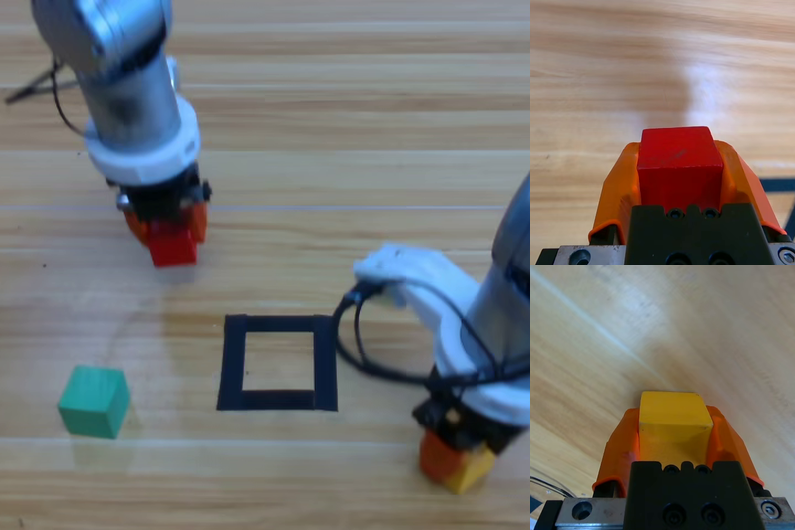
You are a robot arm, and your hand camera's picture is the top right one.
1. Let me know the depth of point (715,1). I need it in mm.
About 150 mm
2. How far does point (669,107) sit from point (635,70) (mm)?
About 37 mm
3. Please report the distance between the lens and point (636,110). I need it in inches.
About 7.1 in
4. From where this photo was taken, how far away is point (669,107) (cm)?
About 18.0 cm
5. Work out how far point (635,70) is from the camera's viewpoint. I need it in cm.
About 16.6 cm
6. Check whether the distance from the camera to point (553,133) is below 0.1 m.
No
